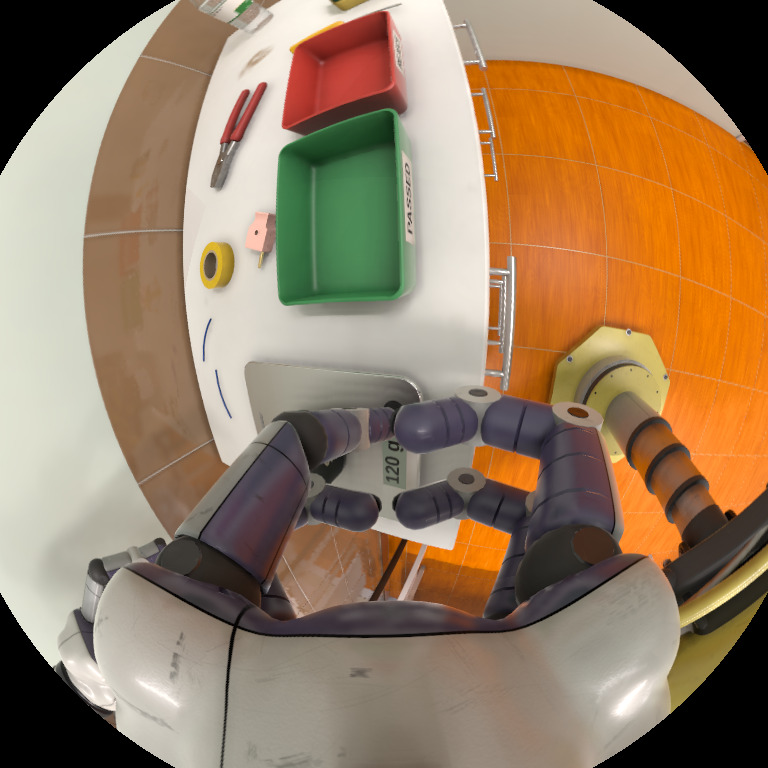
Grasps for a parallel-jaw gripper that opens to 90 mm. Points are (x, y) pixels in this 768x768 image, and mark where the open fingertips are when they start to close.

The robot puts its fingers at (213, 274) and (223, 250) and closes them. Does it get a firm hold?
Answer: No

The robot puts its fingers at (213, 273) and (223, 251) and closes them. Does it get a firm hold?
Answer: No

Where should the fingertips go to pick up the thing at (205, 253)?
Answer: [[219, 295], [222, 235]]

